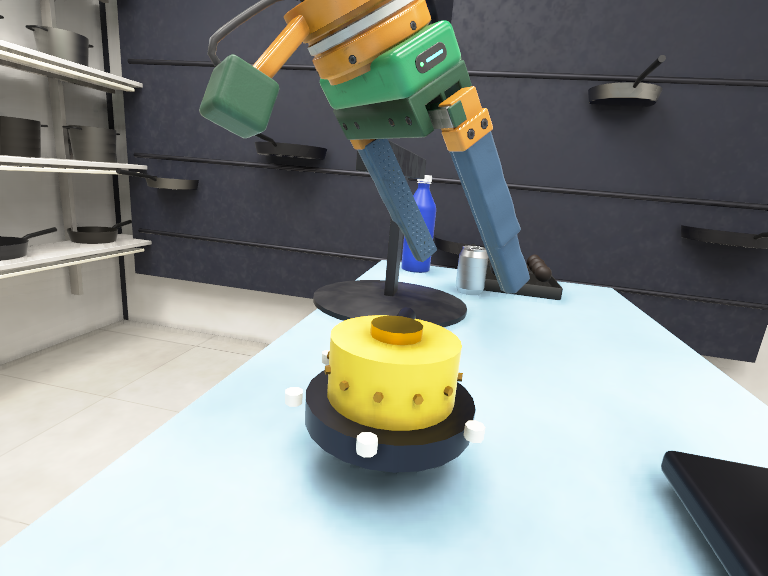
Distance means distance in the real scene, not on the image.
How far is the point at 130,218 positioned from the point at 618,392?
2.700 meters

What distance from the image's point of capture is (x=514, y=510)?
27.7 centimetres

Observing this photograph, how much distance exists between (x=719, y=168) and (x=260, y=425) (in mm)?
2049

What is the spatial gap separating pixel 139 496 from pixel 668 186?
6.727 feet

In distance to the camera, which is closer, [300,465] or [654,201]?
[300,465]

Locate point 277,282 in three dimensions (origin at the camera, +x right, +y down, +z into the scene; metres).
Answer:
(-0.561, -0.029, 2.214)

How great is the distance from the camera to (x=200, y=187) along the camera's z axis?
7.166 ft

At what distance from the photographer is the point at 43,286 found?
2.110m

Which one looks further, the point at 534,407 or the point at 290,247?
the point at 290,247

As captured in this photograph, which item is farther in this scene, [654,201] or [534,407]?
[654,201]

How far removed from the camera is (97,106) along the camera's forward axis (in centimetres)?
226.9

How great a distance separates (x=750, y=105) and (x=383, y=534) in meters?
2.130

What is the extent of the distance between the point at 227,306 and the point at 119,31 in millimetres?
1484

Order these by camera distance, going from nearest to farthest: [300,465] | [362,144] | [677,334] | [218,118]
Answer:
[218,118]
[362,144]
[300,465]
[677,334]

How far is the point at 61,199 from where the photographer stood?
2.133 metres

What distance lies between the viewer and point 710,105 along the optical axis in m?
1.637

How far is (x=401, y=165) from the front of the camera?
60.2 centimetres

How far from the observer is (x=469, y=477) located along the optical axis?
0.305m

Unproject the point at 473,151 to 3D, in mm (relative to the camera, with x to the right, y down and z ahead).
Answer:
(44, -66, 204)

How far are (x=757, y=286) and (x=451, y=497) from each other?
6.890ft

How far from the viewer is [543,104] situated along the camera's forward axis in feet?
5.771

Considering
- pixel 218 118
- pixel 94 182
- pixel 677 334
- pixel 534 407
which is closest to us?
pixel 218 118

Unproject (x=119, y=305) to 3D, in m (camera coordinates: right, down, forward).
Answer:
(-1.632, 0.108, 2.592)
